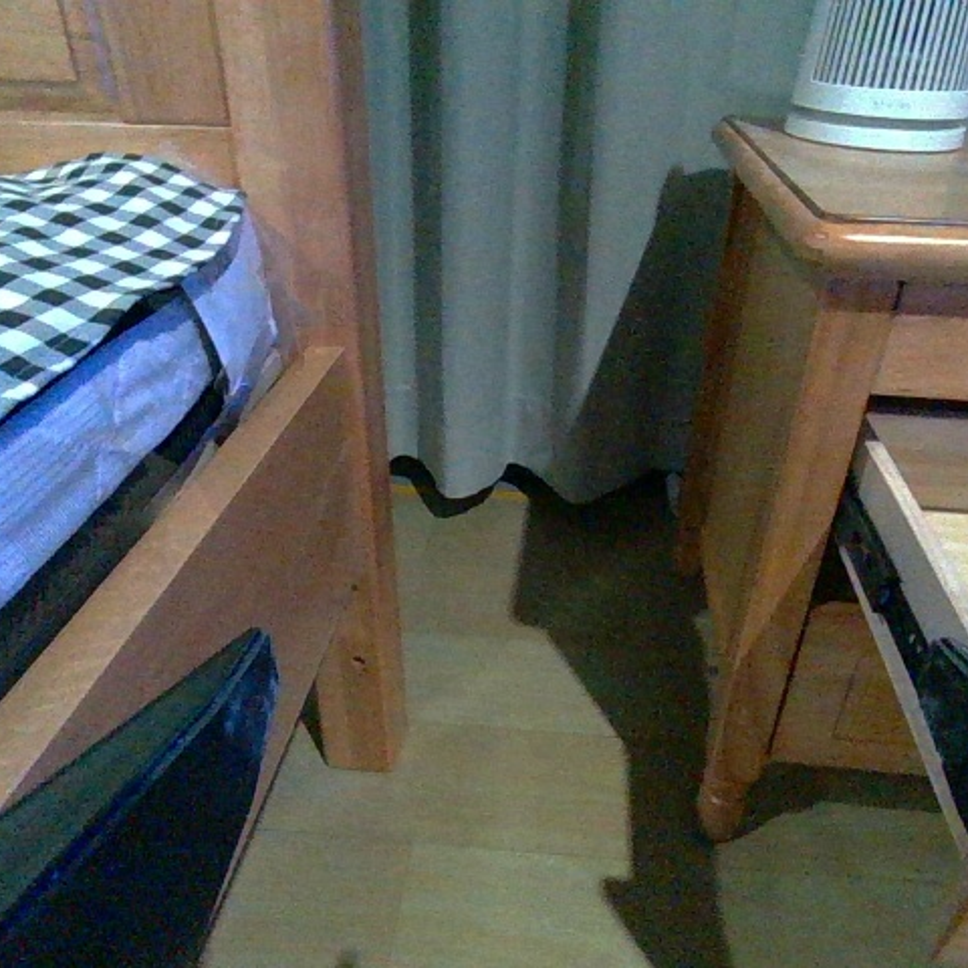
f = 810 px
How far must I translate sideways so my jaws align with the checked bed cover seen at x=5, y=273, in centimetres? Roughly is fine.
left: 20
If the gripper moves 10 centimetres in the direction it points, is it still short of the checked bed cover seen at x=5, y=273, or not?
yes
